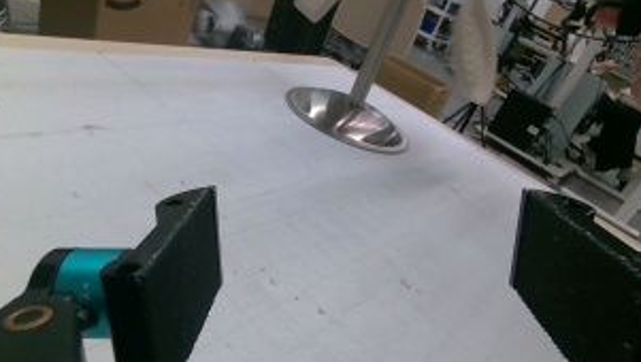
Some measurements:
| depth of the spot at <77, 45> | 42.1 cm |
| the spot at <24, 79> range from camera | 33.4 cm |
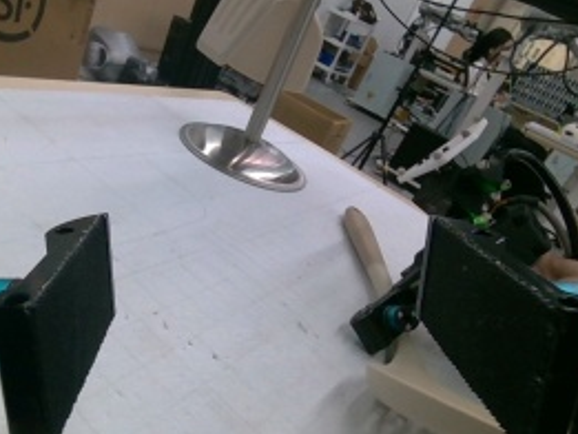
| depth of the spot at <519, 198> | 32.3 cm |
| the spot at <379, 83> range from camera | 466.2 cm |
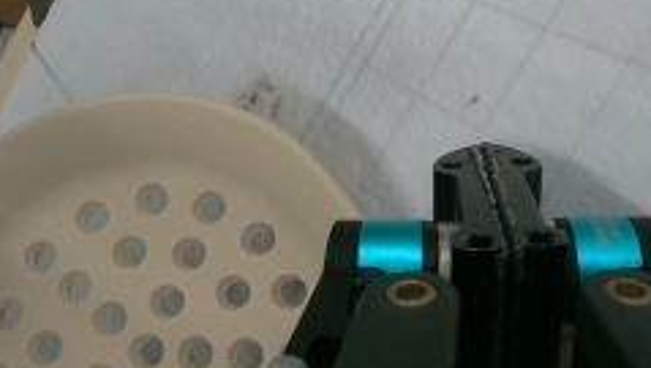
| depth of the spot at <456, 25> | 12.6 cm |
| the spot at <469, 99> range from camera | 11.8 cm |
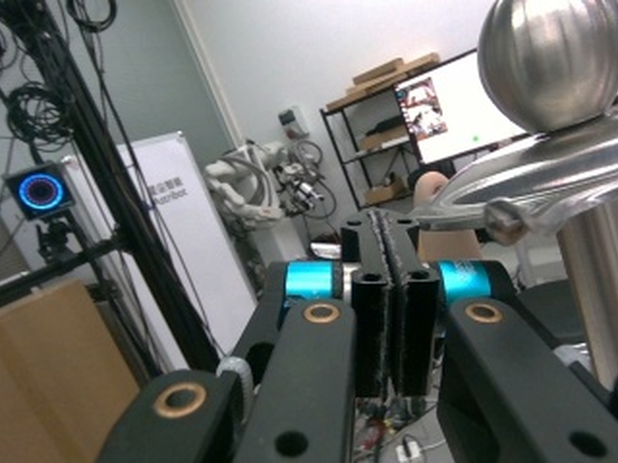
| depth of the spot at <126, 64> | 315.0 cm |
| the spot at <377, 172> range from camera | 327.0 cm |
